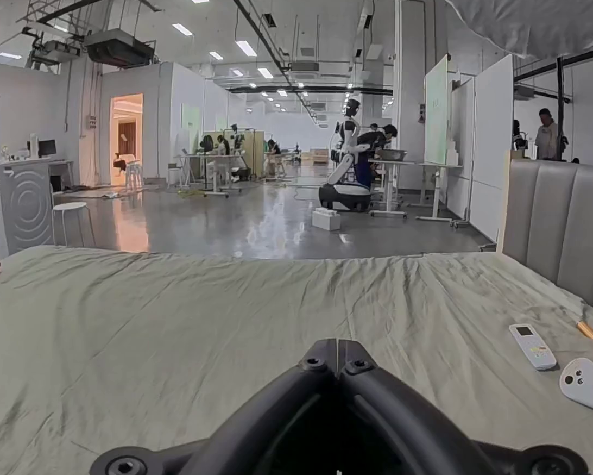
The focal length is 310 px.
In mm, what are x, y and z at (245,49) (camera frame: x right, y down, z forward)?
(-1412, -4599, 6670)

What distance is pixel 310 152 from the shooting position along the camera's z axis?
268.85 inches

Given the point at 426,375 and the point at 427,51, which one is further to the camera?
the point at 427,51

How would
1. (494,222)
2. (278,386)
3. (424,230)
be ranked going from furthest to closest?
(424,230) > (494,222) > (278,386)

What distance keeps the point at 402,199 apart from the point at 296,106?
355.7 cm

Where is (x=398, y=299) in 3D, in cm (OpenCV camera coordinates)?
(24.2, 15.2, 70.9)

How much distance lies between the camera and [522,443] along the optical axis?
0.883 feet

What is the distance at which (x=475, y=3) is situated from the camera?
2.566 feet

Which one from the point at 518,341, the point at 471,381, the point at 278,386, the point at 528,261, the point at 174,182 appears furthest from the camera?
the point at 174,182

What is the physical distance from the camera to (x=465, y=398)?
0.378m

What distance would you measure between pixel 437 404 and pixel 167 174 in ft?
23.892

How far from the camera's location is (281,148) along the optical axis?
693.2 cm

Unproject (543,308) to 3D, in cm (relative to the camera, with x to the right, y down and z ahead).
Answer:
(57.3, 18.4, 55.9)

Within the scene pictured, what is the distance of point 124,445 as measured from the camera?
0.308 m

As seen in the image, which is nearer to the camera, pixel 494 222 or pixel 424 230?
pixel 494 222

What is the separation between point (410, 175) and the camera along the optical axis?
199.65 inches

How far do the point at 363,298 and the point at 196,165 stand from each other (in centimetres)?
668.4

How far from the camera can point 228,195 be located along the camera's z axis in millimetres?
5587

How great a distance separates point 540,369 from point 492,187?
265.7 cm

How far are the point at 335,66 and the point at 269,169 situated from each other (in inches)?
122.01

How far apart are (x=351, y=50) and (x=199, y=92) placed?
396.9cm

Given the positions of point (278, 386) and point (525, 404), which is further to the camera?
point (525, 404)

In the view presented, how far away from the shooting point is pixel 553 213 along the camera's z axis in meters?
0.655
